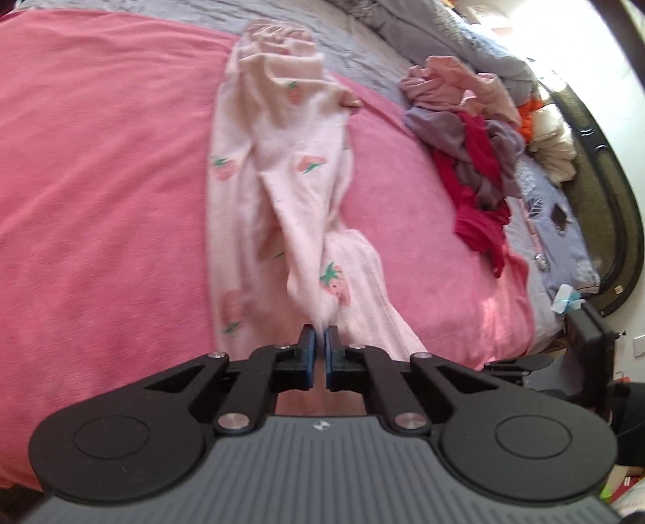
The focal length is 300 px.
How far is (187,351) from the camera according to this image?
0.589 feet

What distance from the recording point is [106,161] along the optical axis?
0.182 m

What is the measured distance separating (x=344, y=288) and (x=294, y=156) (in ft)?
0.539

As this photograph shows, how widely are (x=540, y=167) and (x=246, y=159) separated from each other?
1340mm

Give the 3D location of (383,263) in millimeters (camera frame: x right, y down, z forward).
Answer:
(67, 6, 336)

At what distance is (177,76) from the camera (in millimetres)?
255

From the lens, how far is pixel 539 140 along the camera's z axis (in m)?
1.011

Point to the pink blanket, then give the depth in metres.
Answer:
(101, 181), 0.175 metres

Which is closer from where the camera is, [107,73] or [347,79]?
[107,73]

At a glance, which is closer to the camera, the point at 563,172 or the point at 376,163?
the point at 376,163

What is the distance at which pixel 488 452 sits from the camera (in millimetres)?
44

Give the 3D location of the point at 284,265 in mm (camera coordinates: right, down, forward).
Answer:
(-33, 5, 241)

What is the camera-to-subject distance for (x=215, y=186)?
23.4 centimetres

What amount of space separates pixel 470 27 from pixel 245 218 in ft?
4.238

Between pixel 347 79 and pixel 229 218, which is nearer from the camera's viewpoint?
pixel 229 218

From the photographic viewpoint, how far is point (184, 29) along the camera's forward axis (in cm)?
28.7

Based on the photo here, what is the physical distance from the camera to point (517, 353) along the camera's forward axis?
0.506 metres

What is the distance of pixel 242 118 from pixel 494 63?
1.154 meters

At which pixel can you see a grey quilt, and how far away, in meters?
(363, 40), 0.652 meters
